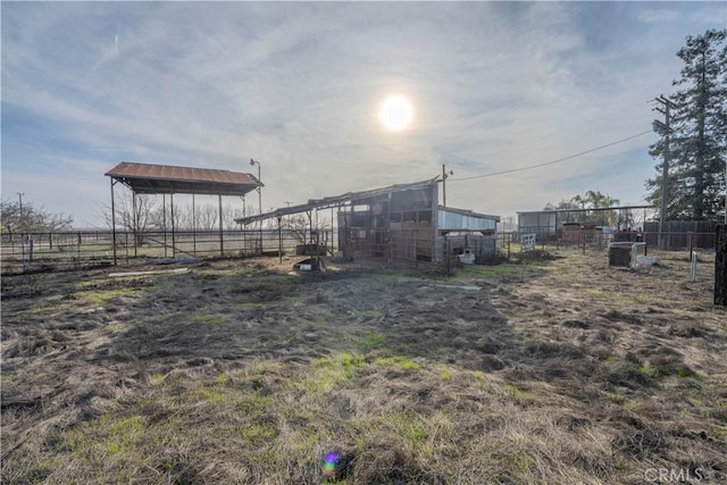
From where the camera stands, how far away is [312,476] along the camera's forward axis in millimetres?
2084

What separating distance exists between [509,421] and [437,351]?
172 centimetres

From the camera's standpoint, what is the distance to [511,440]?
2.34 meters

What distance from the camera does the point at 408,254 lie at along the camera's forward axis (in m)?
15.5

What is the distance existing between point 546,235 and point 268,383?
35.3 metres

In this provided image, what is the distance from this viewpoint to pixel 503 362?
12.6ft

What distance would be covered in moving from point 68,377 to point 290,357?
2.52m

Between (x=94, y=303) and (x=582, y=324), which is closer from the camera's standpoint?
(x=582, y=324)

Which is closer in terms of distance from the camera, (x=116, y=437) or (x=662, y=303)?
(x=116, y=437)

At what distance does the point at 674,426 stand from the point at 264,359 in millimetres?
4178

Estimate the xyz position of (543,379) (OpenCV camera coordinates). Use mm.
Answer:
(2037, 1555, 3395)

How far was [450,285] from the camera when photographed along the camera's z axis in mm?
9172

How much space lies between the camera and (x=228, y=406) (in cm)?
293

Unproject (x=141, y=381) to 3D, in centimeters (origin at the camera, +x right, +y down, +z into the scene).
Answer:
(-257, 160, 347)

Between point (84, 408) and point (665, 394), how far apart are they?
573 centimetres

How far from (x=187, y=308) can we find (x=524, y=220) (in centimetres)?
3773

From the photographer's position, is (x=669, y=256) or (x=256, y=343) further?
(x=669, y=256)

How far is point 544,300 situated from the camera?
7.14m

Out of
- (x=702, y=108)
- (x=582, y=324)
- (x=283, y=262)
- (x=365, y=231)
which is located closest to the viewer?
(x=582, y=324)

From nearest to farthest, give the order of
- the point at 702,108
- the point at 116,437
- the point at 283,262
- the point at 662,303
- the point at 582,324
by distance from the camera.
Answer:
1. the point at 116,437
2. the point at 582,324
3. the point at 662,303
4. the point at 283,262
5. the point at 702,108

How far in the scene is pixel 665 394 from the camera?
3031 millimetres

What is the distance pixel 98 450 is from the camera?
2346 mm

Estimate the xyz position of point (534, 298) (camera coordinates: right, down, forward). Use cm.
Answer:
(420, 137, 738)
